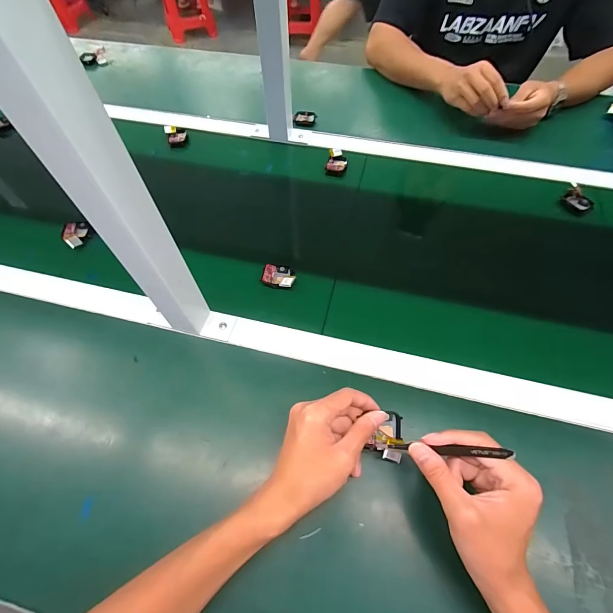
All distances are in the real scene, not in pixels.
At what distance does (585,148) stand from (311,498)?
781 millimetres

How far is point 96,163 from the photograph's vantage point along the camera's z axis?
22.9cm

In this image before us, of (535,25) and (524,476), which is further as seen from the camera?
(535,25)

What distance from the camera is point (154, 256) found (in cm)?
31.8

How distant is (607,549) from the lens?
32.8 centimetres

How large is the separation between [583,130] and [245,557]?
90.3 centimetres

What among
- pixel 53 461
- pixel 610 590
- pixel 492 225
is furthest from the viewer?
pixel 492 225

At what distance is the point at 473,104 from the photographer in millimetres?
619

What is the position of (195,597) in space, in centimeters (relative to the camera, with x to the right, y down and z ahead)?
(-9.2, 24.0, 27.4)

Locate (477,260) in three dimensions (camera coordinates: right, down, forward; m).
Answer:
(0.396, -0.106, 0.769)

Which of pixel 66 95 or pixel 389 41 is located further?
pixel 389 41

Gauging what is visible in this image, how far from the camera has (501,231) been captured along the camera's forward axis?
707 millimetres

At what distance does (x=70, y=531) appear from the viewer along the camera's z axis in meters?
0.42

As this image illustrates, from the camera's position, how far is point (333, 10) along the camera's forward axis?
1.86m

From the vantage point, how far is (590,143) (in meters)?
0.64

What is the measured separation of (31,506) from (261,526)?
0.30 m

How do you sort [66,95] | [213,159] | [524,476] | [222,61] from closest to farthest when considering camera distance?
[66,95] < [524,476] < [213,159] < [222,61]

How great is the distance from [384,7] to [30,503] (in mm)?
1126

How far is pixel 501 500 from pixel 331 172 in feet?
1.81

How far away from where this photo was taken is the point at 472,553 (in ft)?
0.87

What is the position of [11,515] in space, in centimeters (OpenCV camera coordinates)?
(-33.0, 23.4, 37.2)

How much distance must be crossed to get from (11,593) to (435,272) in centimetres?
92.4

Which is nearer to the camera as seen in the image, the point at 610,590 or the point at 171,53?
the point at 610,590
